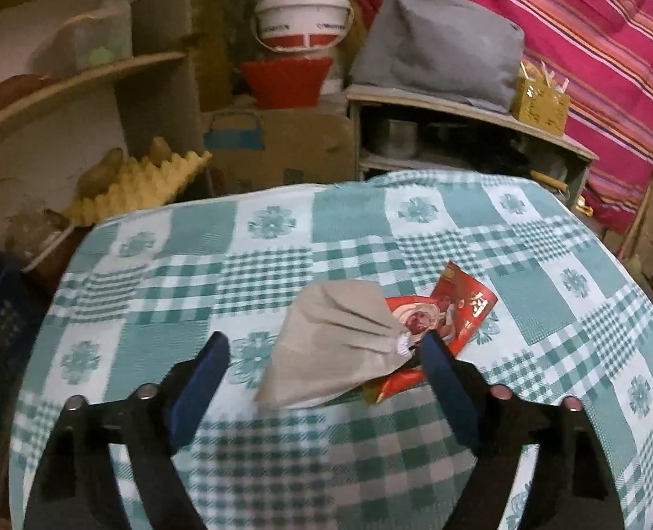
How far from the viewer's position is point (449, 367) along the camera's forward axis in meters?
0.081

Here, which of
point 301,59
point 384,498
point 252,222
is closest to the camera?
point 384,498

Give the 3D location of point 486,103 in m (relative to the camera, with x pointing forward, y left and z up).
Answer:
(0.592, -0.442, 0.441)

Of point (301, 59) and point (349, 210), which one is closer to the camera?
point (349, 210)

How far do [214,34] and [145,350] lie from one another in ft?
2.662

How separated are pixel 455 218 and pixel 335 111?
0.401 metres

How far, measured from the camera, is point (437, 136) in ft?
2.896

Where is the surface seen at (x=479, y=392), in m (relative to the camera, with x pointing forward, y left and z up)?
(0.067, -0.045, -0.037)

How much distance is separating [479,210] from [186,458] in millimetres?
375

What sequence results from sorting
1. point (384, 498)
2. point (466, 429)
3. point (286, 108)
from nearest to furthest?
1. point (466, 429)
2. point (384, 498)
3. point (286, 108)

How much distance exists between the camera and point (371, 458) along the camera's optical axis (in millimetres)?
127

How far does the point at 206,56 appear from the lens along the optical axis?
54.3 centimetres

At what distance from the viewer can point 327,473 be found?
0.121 metres

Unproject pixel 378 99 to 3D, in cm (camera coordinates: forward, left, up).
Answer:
(58.0, -12.5, 39.2)

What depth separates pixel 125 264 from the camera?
0.240 m

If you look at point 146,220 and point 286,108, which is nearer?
point 146,220

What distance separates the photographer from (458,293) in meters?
0.147

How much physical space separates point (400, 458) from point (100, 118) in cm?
85.1

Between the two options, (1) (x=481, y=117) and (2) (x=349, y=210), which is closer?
(2) (x=349, y=210)

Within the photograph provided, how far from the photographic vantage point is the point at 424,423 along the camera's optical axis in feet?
0.460

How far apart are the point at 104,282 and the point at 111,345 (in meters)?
0.085

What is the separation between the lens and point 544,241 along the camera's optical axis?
268 mm

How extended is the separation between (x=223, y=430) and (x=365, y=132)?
0.799 metres
